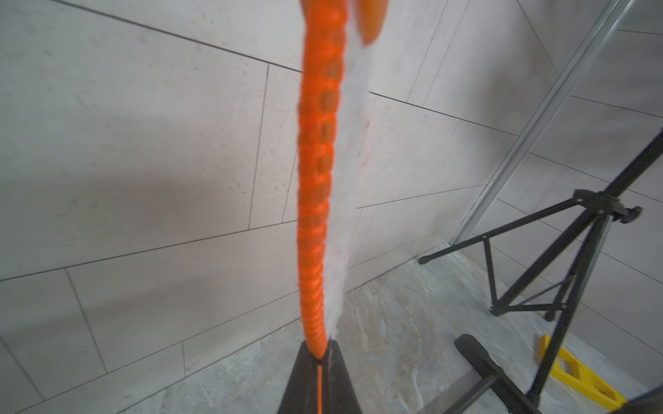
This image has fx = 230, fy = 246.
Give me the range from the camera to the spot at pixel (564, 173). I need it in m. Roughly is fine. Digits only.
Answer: 0.57
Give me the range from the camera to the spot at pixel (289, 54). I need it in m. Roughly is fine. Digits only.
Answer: 0.16
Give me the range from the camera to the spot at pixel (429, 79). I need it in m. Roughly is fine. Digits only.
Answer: 0.26
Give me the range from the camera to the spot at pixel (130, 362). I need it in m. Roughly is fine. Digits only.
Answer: 0.22
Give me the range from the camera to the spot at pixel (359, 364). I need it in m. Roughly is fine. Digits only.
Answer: 0.34
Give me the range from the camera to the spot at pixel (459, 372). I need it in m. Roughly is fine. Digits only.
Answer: 0.38
